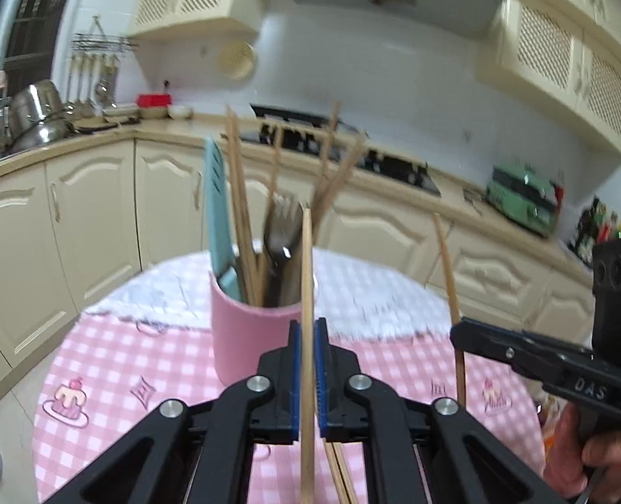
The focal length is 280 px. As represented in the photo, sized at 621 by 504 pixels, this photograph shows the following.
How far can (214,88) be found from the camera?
4.304ft

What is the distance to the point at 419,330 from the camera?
339 mm

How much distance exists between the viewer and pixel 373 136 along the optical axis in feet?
3.96

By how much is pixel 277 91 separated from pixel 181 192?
28.44 inches

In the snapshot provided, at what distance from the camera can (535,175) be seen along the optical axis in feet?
2.42

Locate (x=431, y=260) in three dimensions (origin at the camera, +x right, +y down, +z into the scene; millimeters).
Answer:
(361, 23, 781)

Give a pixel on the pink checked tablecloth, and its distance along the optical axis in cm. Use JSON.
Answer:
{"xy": [121, 362], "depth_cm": 20.9}

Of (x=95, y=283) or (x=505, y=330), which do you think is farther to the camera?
(x=95, y=283)

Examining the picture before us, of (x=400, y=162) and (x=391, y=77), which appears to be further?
(x=391, y=77)

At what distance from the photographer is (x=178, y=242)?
1076 mm

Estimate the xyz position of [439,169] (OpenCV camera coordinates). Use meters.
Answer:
(0.606, -0.390, 1.169)

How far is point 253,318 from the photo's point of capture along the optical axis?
17.0cm

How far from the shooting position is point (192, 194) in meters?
0.95

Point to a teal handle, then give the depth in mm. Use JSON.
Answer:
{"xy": [218, 209], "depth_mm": 195}

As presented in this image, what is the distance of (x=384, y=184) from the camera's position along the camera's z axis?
72.9cm

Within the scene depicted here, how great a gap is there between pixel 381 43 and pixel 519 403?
4.534 ft

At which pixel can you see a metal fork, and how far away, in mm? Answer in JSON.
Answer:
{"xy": [283, 245], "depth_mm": 223}

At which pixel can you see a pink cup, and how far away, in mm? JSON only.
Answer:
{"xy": [252, 336], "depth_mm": 178}

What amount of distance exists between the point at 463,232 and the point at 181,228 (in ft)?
3.32

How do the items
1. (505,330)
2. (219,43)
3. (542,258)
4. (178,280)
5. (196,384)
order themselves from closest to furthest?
(505,330), (196,384), (178,280), (542,258), (219,43)

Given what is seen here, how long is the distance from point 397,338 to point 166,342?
27.0 cm

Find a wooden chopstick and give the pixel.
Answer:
[306,272]
